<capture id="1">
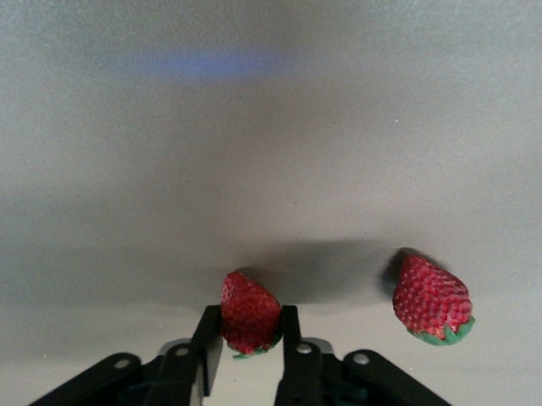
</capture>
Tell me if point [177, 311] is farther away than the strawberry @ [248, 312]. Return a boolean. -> True
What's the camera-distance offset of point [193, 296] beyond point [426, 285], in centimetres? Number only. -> 3.3
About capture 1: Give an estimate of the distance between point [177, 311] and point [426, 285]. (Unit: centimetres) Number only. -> 12.2
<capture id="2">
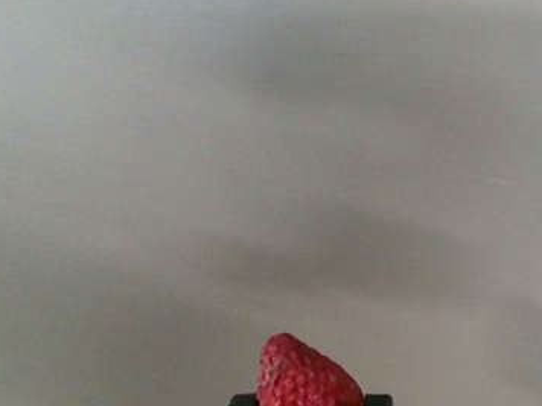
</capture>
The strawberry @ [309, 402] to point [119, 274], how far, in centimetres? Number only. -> 18.7
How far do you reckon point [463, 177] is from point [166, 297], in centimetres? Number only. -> 15.7
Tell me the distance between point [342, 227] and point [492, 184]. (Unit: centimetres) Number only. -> 6.4
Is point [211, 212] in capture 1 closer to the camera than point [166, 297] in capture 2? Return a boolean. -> True
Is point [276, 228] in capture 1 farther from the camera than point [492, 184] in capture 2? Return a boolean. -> False
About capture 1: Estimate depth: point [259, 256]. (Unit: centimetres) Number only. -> 14.9
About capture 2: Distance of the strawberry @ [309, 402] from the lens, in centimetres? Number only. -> 13.9
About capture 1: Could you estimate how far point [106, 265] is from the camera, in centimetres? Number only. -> 15.6
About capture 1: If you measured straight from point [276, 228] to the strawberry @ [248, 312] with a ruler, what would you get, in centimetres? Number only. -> 3.9
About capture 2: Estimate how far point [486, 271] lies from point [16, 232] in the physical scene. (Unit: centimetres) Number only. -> 24.1
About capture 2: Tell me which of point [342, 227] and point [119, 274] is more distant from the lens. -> point [119, 274]
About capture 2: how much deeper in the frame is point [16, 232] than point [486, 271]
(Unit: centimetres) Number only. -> 10.3
